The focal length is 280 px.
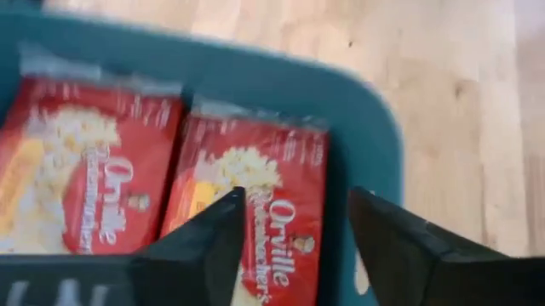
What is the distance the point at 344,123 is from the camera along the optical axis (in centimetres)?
18.6

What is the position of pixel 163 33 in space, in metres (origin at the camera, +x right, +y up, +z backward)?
(-0.065, 0.072, -0.160)

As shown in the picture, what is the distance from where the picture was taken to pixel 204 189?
0.181 metres

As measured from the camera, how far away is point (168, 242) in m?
0.064

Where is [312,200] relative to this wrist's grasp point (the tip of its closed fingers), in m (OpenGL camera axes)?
(0.016, -0.011, -0.076)

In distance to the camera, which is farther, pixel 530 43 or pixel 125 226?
pixel 530 43

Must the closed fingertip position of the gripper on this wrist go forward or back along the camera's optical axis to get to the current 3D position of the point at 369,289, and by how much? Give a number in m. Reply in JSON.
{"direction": "forward", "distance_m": 0.041}

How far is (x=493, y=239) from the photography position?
0.264 meters

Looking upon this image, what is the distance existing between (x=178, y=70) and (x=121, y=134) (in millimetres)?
59

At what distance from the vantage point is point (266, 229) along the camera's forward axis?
17.7 cm

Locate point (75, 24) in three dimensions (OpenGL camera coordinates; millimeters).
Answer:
(-118, 78, -161)

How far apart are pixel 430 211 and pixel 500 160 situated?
102mm

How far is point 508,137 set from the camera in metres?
0.296

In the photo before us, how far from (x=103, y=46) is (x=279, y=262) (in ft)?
0.577

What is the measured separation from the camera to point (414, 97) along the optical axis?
301 millimetres

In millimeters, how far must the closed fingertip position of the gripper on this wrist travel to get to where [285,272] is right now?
83

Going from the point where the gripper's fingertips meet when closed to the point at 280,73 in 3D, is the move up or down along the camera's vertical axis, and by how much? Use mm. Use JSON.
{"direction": "up", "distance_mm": 70}

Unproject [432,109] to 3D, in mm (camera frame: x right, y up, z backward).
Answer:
(172, 51, -299)

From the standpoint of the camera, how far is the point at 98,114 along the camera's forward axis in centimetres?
18.7

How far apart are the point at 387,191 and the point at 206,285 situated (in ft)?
0.405

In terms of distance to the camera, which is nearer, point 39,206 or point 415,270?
point 415,270

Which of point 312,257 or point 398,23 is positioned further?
point 398,23

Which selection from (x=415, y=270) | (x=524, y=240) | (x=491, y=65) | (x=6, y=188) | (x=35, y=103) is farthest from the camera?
(x=491, y=65)

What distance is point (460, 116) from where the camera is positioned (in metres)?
0.299

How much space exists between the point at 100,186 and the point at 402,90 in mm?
297

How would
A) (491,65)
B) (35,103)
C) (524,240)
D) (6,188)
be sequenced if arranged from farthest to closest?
(491,65), (524,240), (35,103), (6,188)

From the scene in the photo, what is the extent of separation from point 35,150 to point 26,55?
0.062 meters
